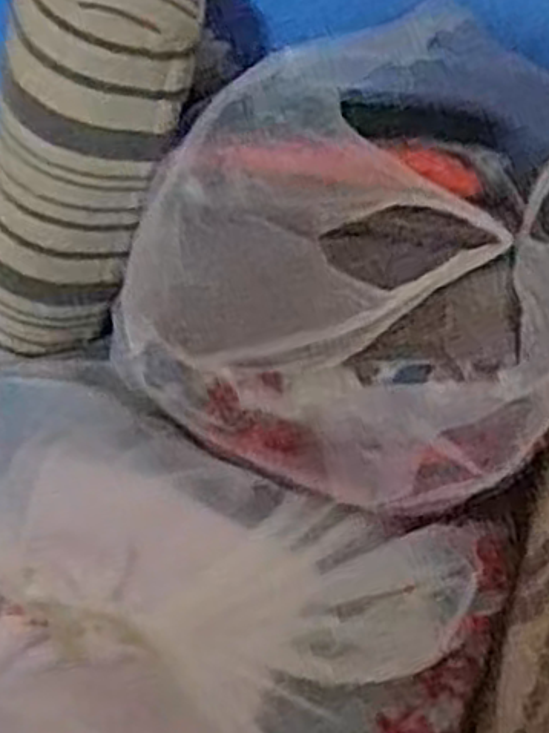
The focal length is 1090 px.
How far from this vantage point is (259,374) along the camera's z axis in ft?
2.782

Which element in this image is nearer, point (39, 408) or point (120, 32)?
point (120, 32)

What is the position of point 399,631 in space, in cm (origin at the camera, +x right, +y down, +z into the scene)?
(9.3, 19.2, 81.9)

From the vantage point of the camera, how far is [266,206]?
2.849ft

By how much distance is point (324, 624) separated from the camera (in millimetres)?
827

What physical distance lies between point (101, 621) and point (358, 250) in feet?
1.104

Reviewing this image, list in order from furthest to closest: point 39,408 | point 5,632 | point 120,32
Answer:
point 39,408, point 5,632, point 120,32

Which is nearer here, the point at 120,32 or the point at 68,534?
the point at 120,32

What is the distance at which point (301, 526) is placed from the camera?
84.6 cm

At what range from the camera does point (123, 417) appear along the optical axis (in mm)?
882

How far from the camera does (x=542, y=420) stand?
81.4 centimetres

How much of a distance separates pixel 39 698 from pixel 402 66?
540 millimetres

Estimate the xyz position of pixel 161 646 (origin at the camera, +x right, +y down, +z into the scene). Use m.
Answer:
(-0.080, 0.201, 0.832)

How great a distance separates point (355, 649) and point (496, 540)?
130 mm

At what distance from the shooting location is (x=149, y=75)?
0.786m

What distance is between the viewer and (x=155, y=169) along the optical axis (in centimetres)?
87.8

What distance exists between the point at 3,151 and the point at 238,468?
31.7 centimetres

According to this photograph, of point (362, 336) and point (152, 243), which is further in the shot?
point (152, 243)

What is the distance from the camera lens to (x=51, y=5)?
0.760 m

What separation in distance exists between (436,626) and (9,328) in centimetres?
50.4

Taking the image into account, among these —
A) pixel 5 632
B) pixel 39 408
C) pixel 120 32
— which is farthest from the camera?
pixel 39 408

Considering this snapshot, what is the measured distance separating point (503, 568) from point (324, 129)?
0.368 metres

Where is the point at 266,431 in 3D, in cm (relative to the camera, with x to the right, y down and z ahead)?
(-0.5, 4.9, 85.0)
